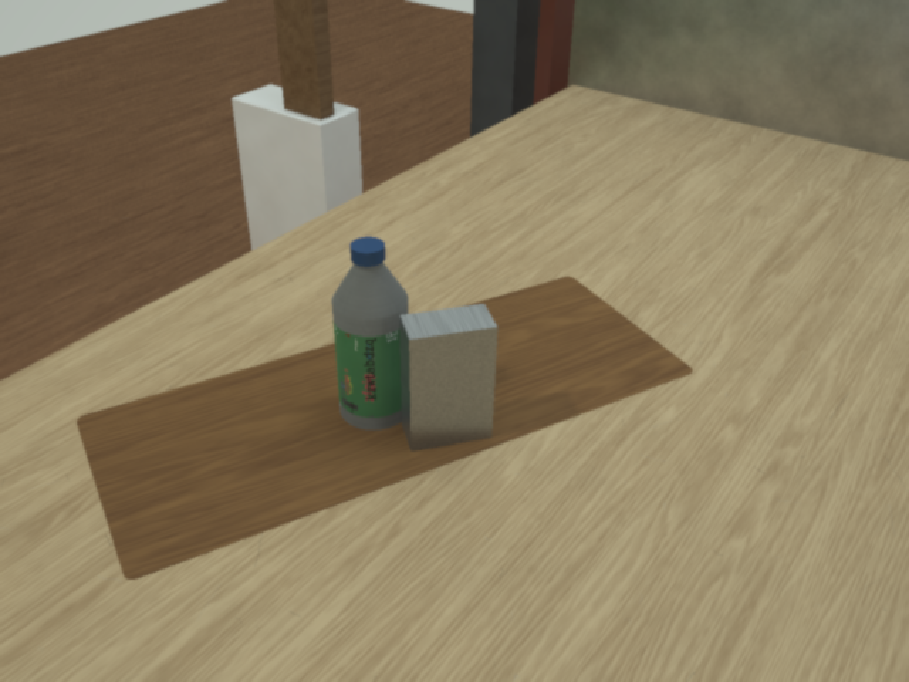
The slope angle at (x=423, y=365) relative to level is 90°.
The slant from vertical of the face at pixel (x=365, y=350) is 0°.
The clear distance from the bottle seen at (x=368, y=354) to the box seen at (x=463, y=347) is 0.2 inches.
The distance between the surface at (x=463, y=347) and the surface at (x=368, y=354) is 3.5 inches.
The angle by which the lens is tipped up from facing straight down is 55°.
